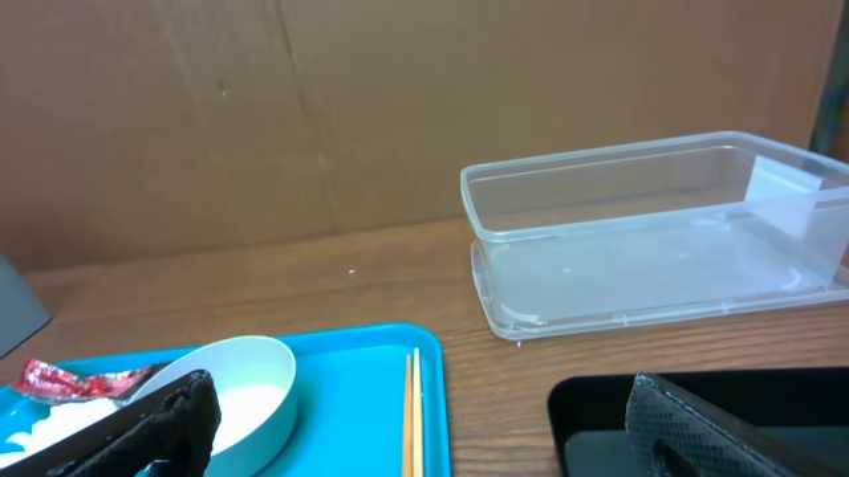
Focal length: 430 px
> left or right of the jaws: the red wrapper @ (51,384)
Left
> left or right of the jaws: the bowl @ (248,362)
Left
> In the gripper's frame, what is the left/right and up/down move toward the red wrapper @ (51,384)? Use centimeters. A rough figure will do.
Left: 32 centimeters, down: 20 centimeters
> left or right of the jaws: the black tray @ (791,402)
Right
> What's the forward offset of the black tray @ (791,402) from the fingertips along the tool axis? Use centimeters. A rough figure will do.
12 centimeters
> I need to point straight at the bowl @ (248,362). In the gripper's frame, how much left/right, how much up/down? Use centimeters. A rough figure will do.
Left: 14 centimeters, down: 17 centimeters
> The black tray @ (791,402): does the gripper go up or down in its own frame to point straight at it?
Down
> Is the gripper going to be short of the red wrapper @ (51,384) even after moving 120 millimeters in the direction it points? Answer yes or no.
Yes
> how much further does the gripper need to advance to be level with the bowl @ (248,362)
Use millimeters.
208 millimeters
